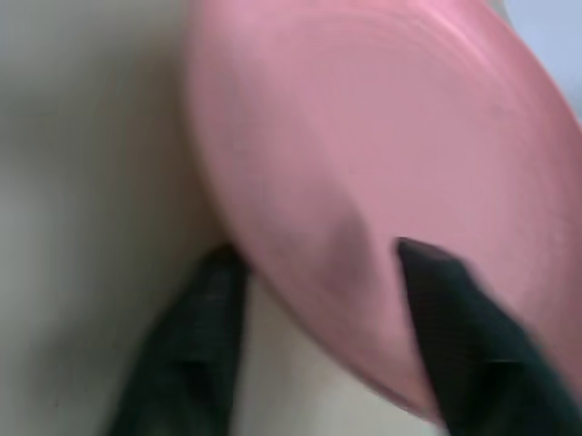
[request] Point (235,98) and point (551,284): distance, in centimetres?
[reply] 16.4 centimetres
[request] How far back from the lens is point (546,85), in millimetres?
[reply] The camera is 187 millimetres from point (546,85).
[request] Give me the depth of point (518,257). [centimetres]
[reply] 17.1 centimetres.
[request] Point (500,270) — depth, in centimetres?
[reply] Its depth is about 16.4 centimetres.
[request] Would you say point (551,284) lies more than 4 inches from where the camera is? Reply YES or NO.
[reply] YES.
